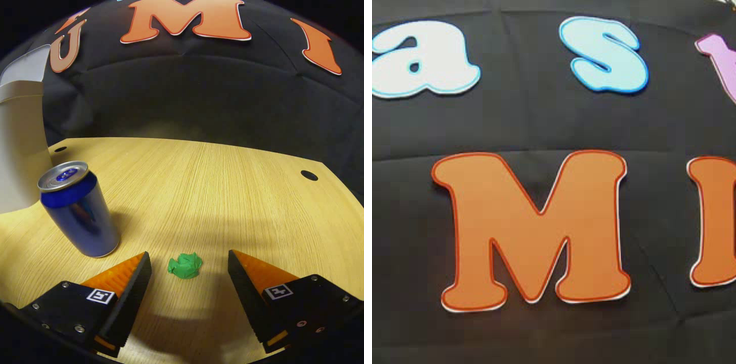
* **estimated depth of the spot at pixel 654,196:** 70.8 centimeters.
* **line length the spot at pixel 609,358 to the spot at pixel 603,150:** 46.5 centimeters.
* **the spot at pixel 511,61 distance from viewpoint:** 74.2 centimeters.
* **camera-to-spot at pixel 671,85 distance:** 74.0 centimeters.
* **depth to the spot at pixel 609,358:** 68.2 centimeters.
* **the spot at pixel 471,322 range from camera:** 64.6 centimeters.
